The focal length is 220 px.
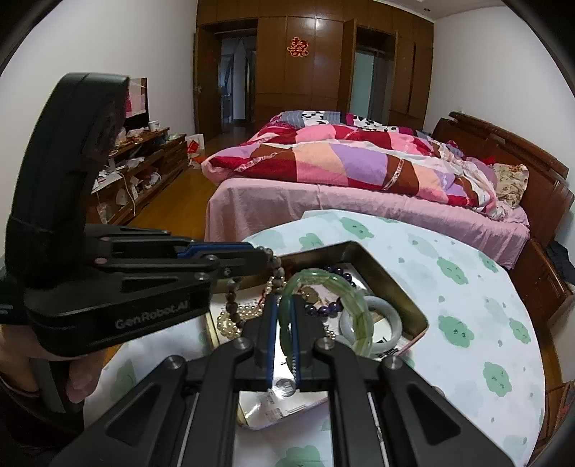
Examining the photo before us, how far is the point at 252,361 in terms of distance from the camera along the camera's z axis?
0.07m

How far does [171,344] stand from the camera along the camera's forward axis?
0.19 meters

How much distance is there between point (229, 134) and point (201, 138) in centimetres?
113.9

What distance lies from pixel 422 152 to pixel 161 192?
2085mm

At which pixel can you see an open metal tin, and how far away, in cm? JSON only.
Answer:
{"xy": [391, 287], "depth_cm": 22.4}

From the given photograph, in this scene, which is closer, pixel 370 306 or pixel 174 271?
pixel 174 271

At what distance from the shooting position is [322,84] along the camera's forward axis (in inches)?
96.76

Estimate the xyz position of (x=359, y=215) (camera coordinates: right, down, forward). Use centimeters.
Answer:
(14.8, -5.6, 39.6)

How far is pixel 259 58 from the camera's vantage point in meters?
2.25

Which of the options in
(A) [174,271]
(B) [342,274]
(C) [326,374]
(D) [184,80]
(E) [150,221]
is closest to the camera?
(C) [326,374]

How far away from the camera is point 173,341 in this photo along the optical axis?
19.0 centimetres

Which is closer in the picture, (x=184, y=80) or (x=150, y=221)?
(x=150, y=221)

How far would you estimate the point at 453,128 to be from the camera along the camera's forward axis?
5.431 feet

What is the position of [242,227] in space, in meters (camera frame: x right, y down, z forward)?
(-0.160, -0.075, 0.906)

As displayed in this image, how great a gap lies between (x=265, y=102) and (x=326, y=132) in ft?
7.59

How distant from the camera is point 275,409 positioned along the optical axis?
150 millimetres

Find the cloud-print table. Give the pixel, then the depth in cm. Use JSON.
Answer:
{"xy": [467, 287], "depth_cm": 25.5}

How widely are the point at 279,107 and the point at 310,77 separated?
2.176ft

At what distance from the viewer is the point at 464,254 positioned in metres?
0.31
